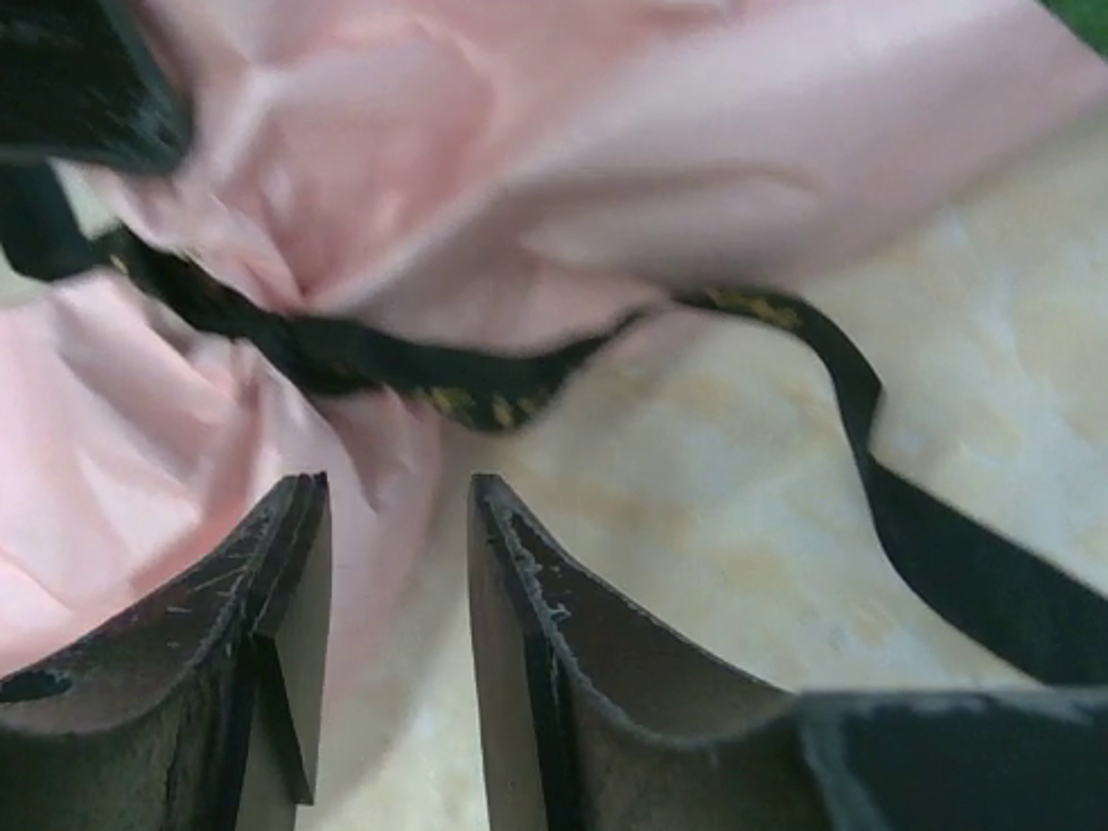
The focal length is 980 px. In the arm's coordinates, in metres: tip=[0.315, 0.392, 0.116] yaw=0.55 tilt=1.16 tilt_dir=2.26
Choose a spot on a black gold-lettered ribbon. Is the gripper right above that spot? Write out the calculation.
Black gold-lettered ribbon: at (998, 592)
Where the gripper would land: (521, 548)
Gap right in the image ≈ 0.103 m
Gap up in the image ≈ -0.012 m
Image right, in the arm's axes = (cos(yaw), sin(yaw)) = (cos(0.55), sin(0.55)) = (0.853, 0.523)
Image up, in the arm's axes = (-sin(yaw), cos(yaw)) = (-0.523, 0.853)
Move = gap right * image right + gap up * image up = 0.103 * (0.853, 0.523) + (-0.012) * (-0.523, 0.853) = (0.094, 0.044) m
Goal = tip + move = (0.315, 0.392) + (0.094, 0.044) = (0.409, 0.436) m
Distance to move = sqrt(0.094^2 + 0.044^2) = 0.104 m
Lined up (within 0.02 m)? 0.104 >= 0.02, so no
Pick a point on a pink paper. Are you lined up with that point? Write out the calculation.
Pink paper: at (574, 93)
Where the gripper would land: (521, 548)
Gap right in the image ≈ 0.029 m
Gap up in the image ≈ 0.075 m
Image right, in the arm's axes = (cos(yaw), sin(yaw)) = (cos(0.55), sin(0.55)) = (0.853, 0.523)
Image up, in the arm's axes = (-sin(yaw), cos(yaw)) = (-0.523, 0.853)
Move = gap right * image right + gap up * image up = 0.029 * (0.853, 0.523) + 0.075 * (-0.523, 0.853) = (-0.014, 0.079) m
Goal = tip + move = (0.315, 0.392) + (-0.014, 0.079) = (0.301, 0.471) m
Distance to move = sqrt((-0.014)^2 + 0.079^2) = 0.080 m
Lined up (within 0.02 m)? 0.080 >= 0.02, so no
